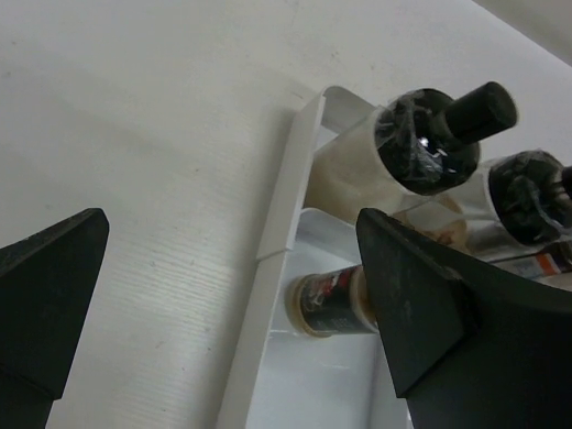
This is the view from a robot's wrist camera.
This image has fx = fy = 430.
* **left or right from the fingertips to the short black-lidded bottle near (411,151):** right
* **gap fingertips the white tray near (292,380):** 15.9 cm
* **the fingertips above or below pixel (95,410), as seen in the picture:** above
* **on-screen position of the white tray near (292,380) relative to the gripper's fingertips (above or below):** below
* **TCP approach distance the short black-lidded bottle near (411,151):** 6.6 cm
